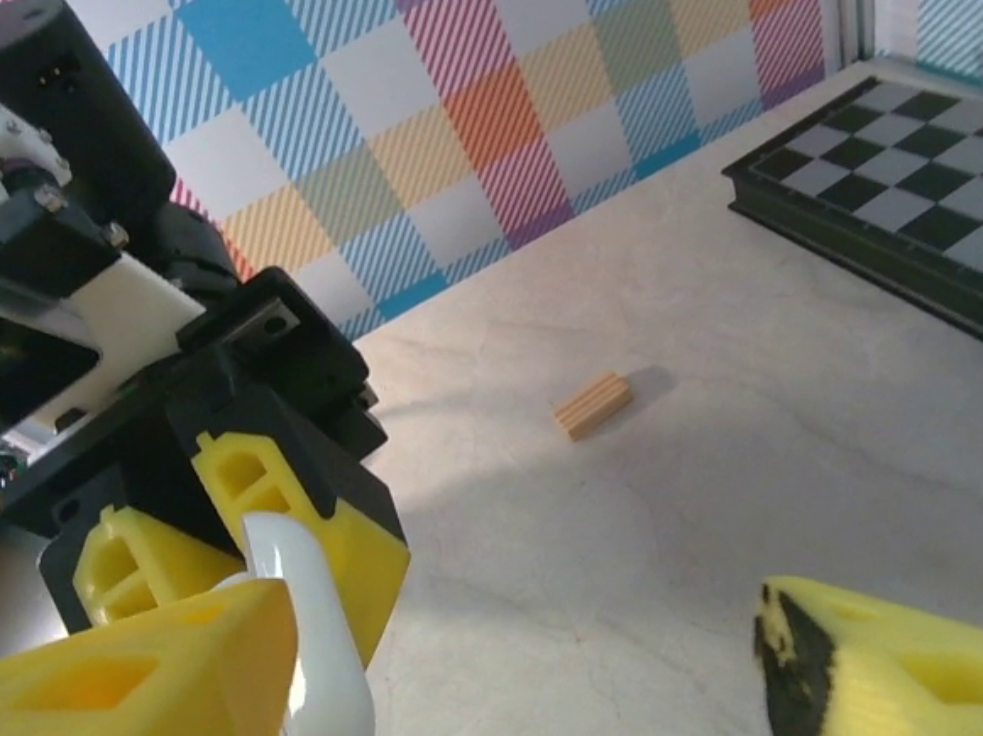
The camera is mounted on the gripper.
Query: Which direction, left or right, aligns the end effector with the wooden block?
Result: right
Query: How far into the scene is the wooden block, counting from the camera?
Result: 51.6 cm
